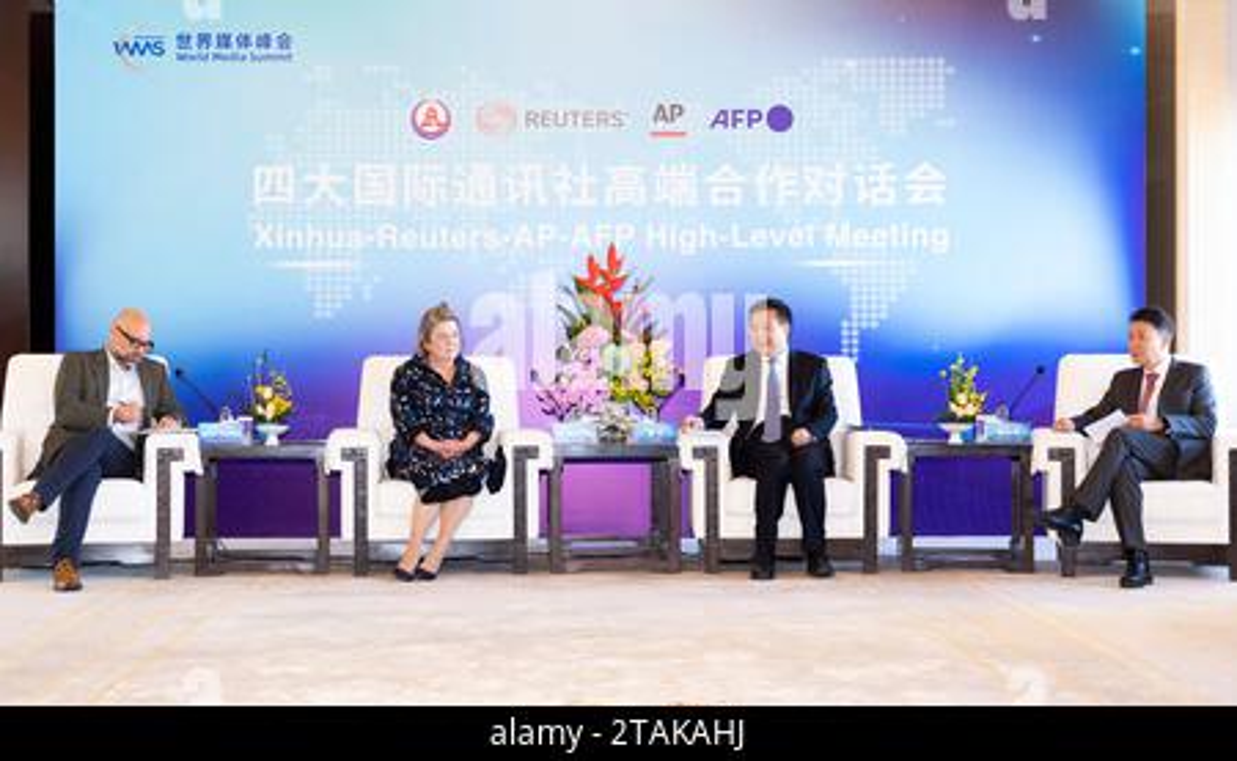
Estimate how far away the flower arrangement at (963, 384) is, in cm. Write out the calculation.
Edge pixels: (961, 354), (965, 422)
Physical size across the view ~ 26.9 cm
Size in the image = sqrt((965 - 961)**2 + (422 - 354)**2) = 68 px
Focal length ~ 1600 px
Depth = focal length * physical size / size in the image = 1600 * 26.9 / 68 = 632.9 cm
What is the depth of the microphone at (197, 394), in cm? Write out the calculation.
Edge pixels: (173, 368), (218, 414)
Physical size across the view ~ 28.4 cm
Size in the image = sqrt((218 - 173)**2 + (414 - 368)**2) = 64 px
Depth = focal length * physical size / size in the image = 1600 * 28.4 / 64 = 710.0 cm
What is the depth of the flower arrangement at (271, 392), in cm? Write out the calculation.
Edge pixels: (268, 352), (268, 423)
Physical size across the view ~ 27.9 cm
Size in the image = 423 - 352 = 71 px
Depth = focal length * physical size / size in the image = 1600 * 27.9 / 71 = 628.7 cm
